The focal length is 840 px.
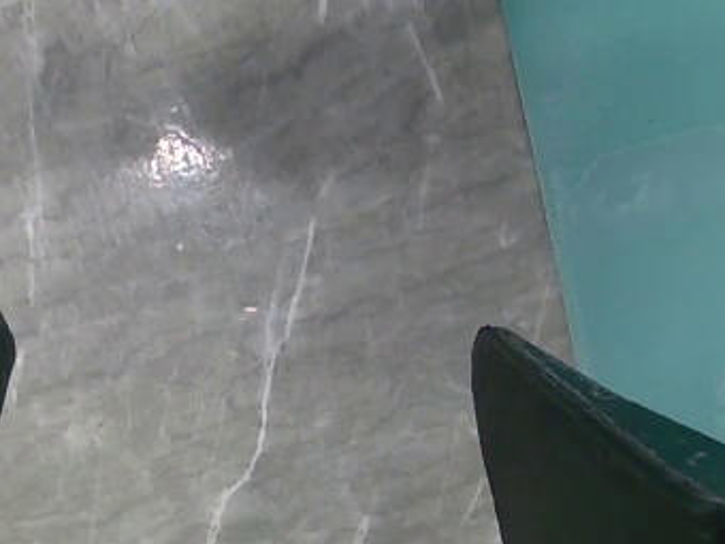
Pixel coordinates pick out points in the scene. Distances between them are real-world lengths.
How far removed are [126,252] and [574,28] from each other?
0.12m

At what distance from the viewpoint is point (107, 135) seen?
0.19 meters

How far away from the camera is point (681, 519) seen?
79 mm

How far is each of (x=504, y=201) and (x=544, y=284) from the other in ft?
0.09

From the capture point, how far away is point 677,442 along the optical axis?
98mm

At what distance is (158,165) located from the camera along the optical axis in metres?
0.20

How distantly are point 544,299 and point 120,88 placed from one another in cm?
12.0

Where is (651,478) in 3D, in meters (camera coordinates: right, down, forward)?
(0.028, 0.020, 0.086)

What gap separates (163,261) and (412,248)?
64 mm

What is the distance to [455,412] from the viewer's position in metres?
0.24

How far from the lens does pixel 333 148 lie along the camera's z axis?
200mm

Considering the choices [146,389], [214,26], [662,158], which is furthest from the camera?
[146,389]

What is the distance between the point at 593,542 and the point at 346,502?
0.523 ft

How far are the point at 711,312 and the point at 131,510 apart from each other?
0.17 m

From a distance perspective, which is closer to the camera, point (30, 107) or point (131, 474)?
point (30, 107)

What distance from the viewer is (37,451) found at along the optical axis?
0.23m

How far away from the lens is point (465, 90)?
196 millimetres

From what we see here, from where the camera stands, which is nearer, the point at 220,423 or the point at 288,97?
the point at 288,97

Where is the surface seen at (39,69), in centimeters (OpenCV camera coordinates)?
(-7.5, -4.7, 18.5)

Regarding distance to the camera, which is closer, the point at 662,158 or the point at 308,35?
the point at 308,35

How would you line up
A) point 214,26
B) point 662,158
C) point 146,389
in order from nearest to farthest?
point 214,26, point 662,158, point 146,389

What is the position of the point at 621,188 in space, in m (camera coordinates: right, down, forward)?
(0.063, -0.020, 0.210)

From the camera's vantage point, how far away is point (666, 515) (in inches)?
3.24
